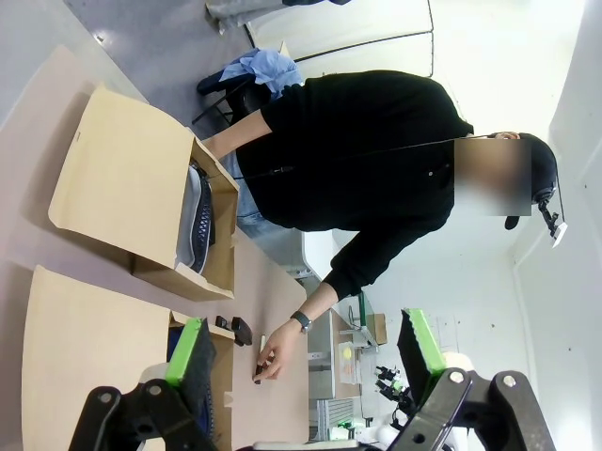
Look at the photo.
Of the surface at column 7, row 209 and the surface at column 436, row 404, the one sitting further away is the surface at column 7, row 209.
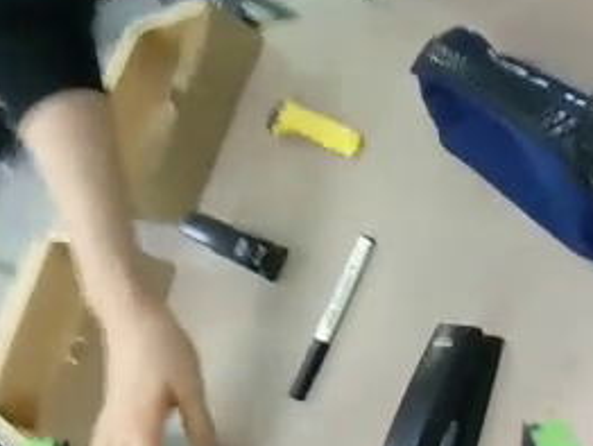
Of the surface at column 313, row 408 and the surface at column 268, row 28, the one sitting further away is the surface at column 268, row 28.
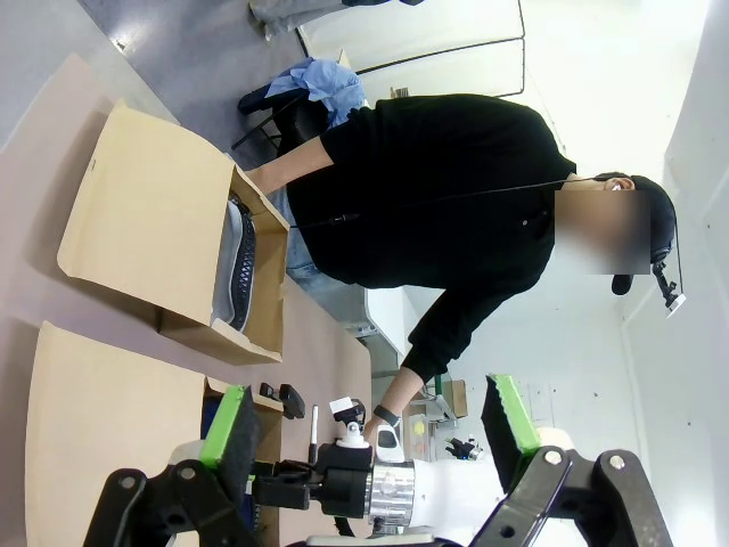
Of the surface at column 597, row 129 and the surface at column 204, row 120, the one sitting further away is the surface at column 597, row 129.
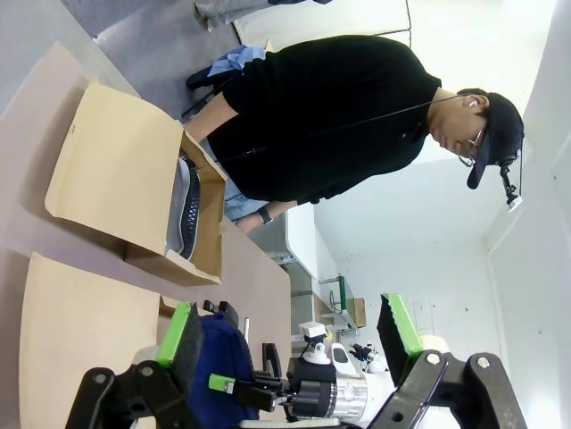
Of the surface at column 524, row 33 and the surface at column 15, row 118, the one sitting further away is the surface at column 524, row 33.
